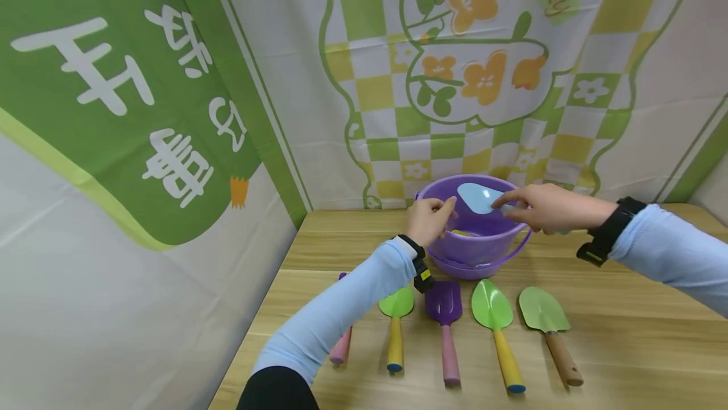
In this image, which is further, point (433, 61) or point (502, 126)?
point (502, 126)

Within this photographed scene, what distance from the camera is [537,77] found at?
0.55m

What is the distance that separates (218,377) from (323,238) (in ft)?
1.23

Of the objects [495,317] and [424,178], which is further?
[424,178]

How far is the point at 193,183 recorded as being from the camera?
1.564ft

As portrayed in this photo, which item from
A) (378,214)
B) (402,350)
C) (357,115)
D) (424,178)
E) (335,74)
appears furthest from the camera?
(378,214)

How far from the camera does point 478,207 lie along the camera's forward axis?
1.507 ft

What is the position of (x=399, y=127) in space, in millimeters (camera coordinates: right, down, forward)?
(58, -187, 613)

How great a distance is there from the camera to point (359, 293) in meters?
0.38

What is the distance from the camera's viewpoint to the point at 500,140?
639 millimetres

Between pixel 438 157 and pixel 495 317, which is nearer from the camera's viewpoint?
pixel 495 317

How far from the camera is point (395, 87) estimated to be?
562 millimetres

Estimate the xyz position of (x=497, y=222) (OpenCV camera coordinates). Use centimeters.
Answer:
(31.5, 5.2, 70.7)

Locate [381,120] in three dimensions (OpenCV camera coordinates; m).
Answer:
(0.019, -0.204, 0.609)

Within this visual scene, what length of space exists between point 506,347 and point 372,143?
51.2 cm

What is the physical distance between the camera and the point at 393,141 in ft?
2.10

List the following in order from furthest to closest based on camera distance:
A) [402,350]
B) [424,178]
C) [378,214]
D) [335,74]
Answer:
[378,214] > [424,178] > [335,74] > [402,350]

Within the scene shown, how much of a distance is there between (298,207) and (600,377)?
736 millimetres

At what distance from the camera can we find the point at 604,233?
0.30 m

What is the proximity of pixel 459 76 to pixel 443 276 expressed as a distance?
0.45 m

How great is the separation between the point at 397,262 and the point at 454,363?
23.5cm

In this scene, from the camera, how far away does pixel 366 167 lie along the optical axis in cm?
70.7

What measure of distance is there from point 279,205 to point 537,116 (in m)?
0.65
